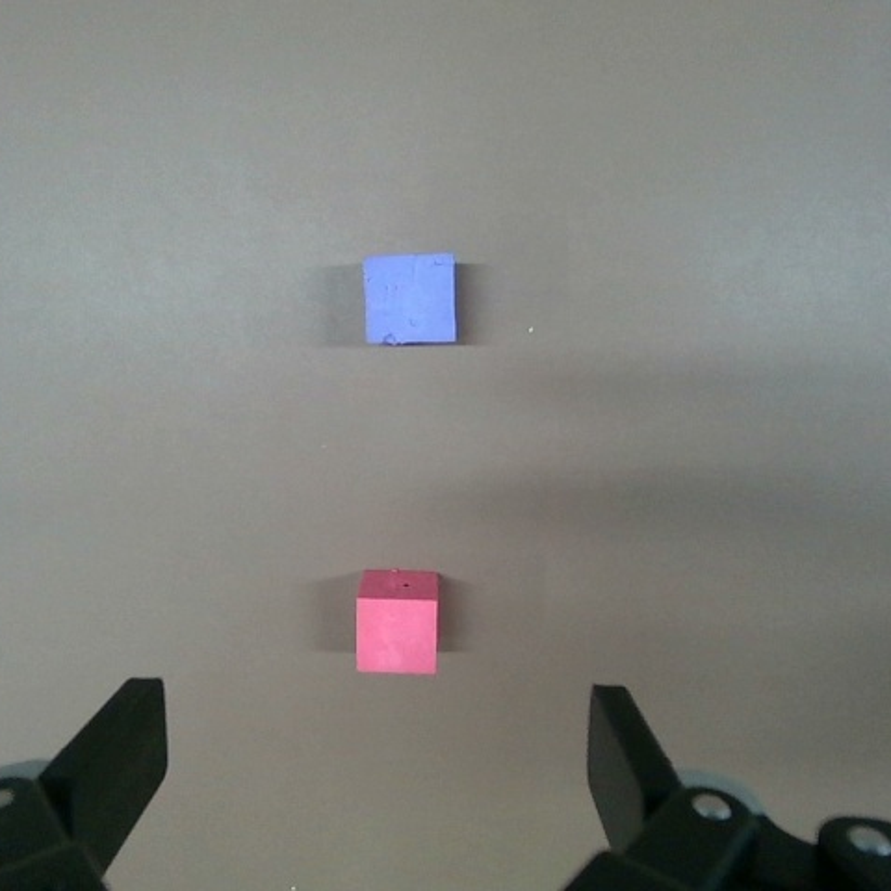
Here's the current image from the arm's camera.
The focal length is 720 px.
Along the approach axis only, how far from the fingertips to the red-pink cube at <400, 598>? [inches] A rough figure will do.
~14 inches
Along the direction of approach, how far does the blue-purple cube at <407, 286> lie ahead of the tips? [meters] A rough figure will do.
~0.34 meters
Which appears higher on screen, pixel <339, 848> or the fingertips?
the fingertips
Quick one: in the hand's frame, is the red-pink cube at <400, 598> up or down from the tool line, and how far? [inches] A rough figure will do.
3 inches down
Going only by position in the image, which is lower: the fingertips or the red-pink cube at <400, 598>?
the fingertips
